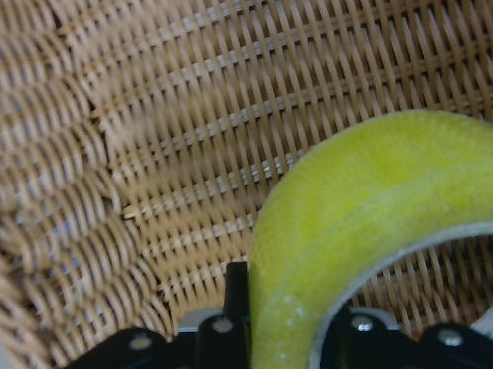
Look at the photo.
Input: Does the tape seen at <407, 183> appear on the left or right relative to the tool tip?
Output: right
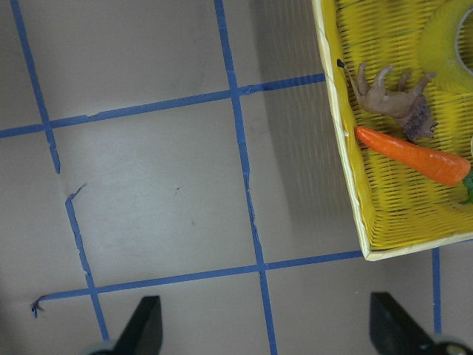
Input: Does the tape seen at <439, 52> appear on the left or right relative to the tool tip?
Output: right
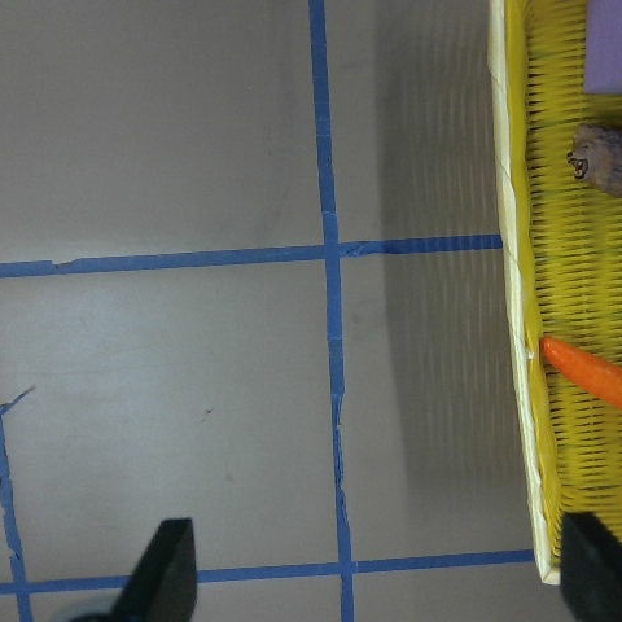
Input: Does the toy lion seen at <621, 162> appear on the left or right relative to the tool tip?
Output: right
